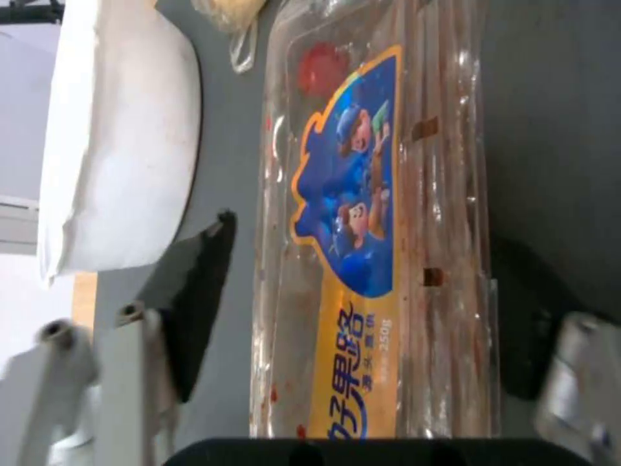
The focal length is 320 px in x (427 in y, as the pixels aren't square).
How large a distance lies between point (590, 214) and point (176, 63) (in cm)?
29.0

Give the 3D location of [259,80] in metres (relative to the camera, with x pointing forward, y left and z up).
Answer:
(0.221, 0.037, 0.080)

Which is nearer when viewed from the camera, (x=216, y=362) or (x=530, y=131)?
(x=530, y=131)

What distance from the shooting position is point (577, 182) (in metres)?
0.100

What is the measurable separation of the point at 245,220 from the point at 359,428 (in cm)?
14.2

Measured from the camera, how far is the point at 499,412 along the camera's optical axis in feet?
0.343

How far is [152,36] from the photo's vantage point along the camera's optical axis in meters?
0.259

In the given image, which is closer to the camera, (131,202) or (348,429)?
(348,429)

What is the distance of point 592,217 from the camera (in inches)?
3.82

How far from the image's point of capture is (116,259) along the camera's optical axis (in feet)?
0.915

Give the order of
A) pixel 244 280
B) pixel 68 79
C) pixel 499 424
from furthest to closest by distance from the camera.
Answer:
1. pixel 68 79
2. pixel 244 280
3. pixel 499 424

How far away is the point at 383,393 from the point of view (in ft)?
0.346

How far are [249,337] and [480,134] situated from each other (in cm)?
16.2

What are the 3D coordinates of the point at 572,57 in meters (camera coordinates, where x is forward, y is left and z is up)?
(0.103, -0.086, 0.043)

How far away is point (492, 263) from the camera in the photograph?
10.5cm

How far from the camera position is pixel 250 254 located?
0.216 m

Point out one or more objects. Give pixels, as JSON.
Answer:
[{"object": "clear clamshell tray", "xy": [376, 226]}]

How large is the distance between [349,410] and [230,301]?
0.449 ft
